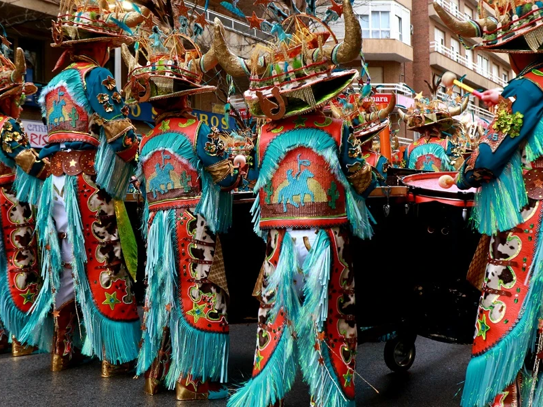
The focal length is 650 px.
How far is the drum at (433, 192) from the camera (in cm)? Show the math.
Edge pixels: (404, 184), (475, 190)
Real span ≈ 38.3 cm
Span in pixels = √((475 - 404)² + (190 - 184)²) = 71 px
Depth = focal length · real span / span in pixels = 650 · 38.3 / 71 = 350.6 cm
